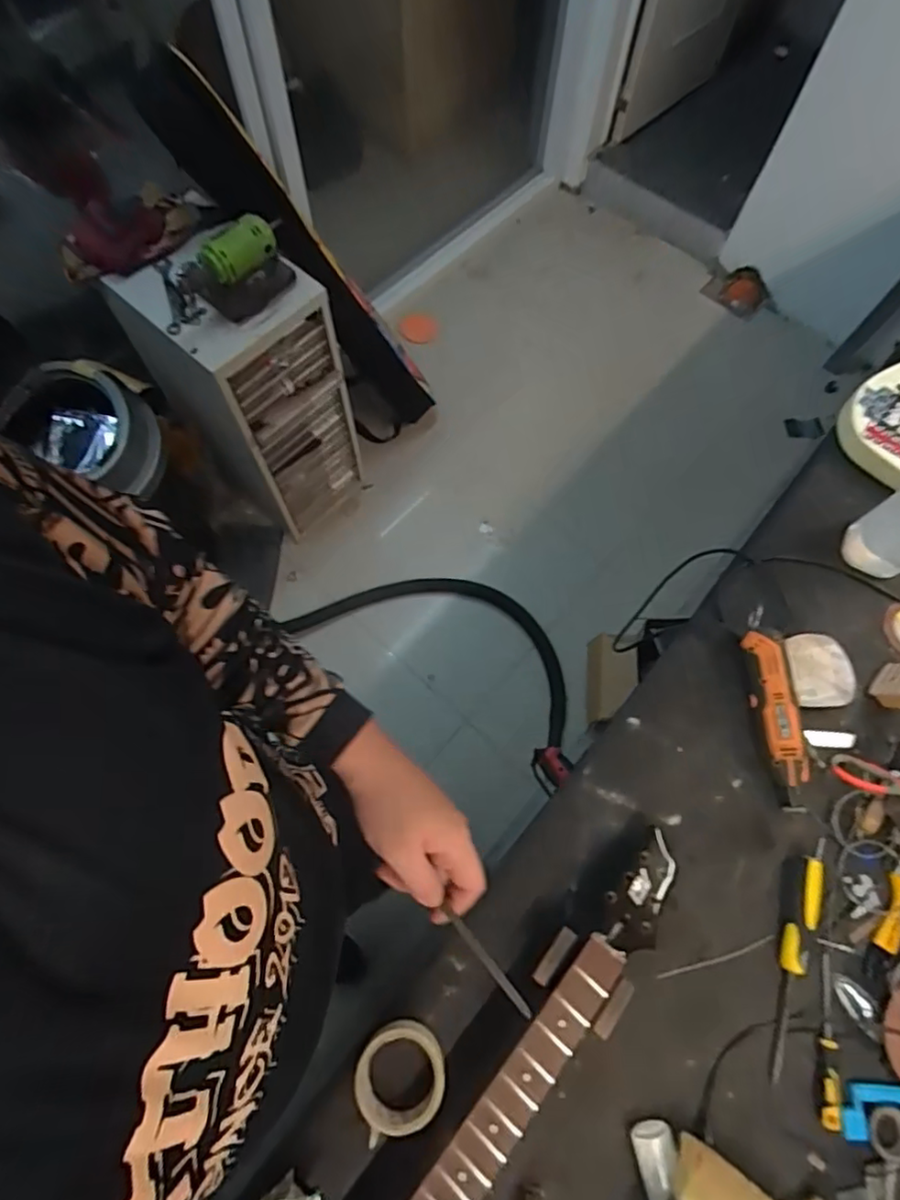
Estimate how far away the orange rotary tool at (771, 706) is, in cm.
79.5
